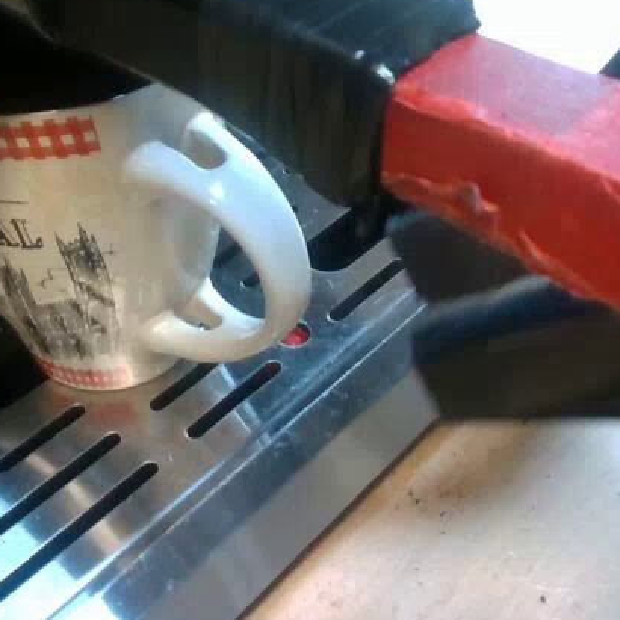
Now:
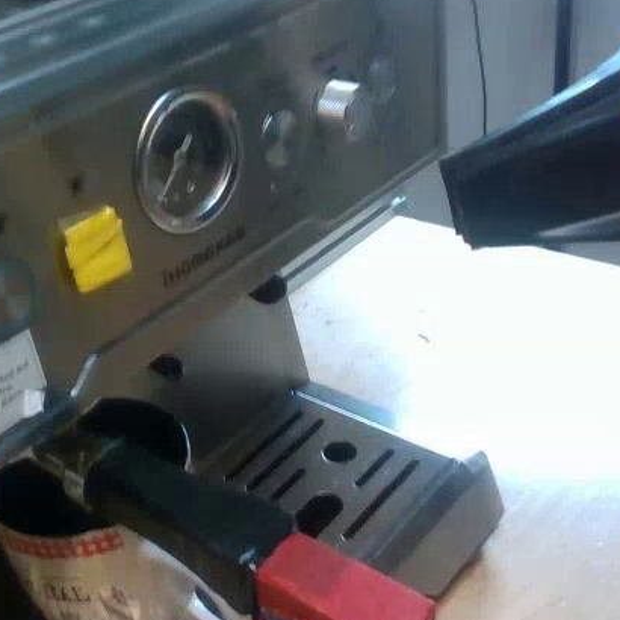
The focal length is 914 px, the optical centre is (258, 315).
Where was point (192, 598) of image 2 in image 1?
[205, 283]
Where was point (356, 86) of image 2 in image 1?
out of view
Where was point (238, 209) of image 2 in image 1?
out of view
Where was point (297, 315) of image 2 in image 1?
hidden
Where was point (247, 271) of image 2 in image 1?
out of view
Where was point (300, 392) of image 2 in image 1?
hidden
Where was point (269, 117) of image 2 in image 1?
out of view
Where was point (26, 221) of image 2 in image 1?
out of view
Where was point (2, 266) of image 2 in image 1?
out of view
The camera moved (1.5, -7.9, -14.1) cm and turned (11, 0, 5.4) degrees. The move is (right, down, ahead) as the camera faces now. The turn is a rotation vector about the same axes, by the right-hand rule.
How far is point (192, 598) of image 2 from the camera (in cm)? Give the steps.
In image 1: (205, 283)
Lens distortion: small
Corrected for the turn = (205, 283) rotated by (-11, 0, -5.4) degrees = (210, 465)
Disparity in y = 465 - 598 = -133 px
Pixels from centre = 465 - 315 = 150 px
Depth = (focal length * move down - pixels from centre * move ahead) / disparity = (914 * (-7.9) - 150 * (-14.1)) / (-133) = (-7220.6 - (-2115)) / (-133) = -5105.6 / (-133) = 38.4 cm
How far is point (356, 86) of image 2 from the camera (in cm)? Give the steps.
In image 1: out of view, so can't triangulate
Depth by eye ~ 31.9 cm
